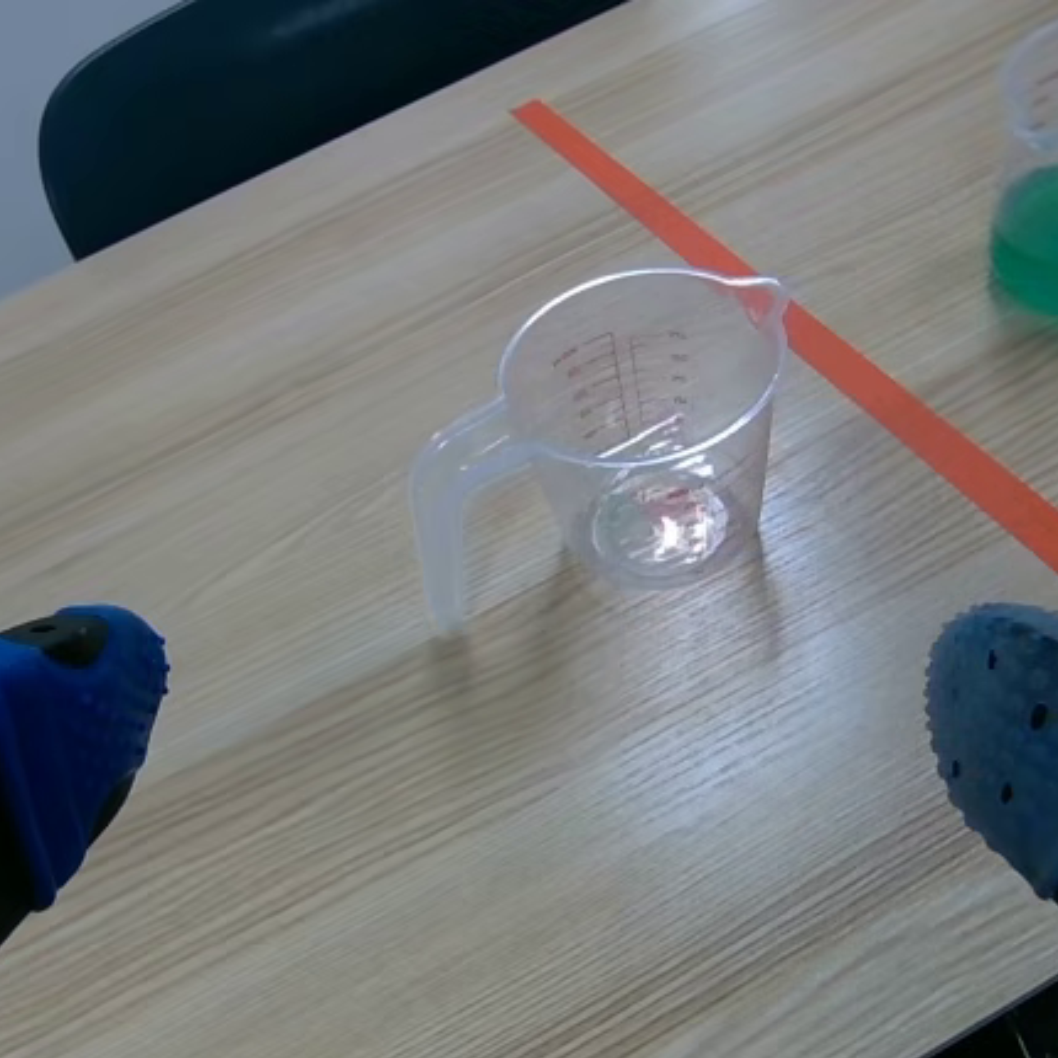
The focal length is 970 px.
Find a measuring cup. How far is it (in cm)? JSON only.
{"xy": [636, 399], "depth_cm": 37.2}
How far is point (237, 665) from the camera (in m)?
0.388
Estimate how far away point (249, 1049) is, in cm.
29.8
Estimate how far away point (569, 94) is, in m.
0.585
